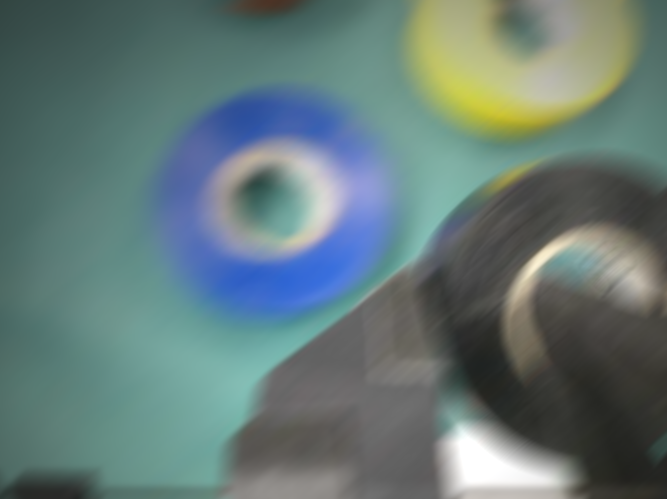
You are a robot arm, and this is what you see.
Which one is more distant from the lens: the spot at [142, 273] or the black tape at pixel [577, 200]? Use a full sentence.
Between the spot at [142, 273] and the black tape at pixel [577, 200], the one lying at greater depth is the spot at [142, 273].
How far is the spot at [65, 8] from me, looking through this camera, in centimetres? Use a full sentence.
The distance from the camera to the spot at [65, 8] is 25.6 centimetres.
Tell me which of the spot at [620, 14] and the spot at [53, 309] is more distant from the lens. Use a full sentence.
Ranking the spot at [620, 14] and the spot at [53, 309] by depth, the farther comes out as the spot at [620, 14].
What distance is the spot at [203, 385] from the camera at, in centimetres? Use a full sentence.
The distance between the lens and the spot at [203, 385] is 23.2 centimetres.
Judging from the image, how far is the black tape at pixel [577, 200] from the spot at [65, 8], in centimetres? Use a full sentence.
Between the black tape at pixel [577, 200] and the spot at [65, 8], the distance is 19.7 centimetres.
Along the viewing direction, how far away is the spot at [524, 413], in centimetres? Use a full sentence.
Measured from the camera, the spot at [524, 413] is 15.1 centimetres away.
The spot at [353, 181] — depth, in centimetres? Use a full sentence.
As far as I can tell, the spot at [353, 181] is 23.9 centimetres from the camera.
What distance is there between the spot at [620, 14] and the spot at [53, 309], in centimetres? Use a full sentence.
distance from the spot at [620, 14] to the spot at [53, 309] is roughly 22.9 centimetres
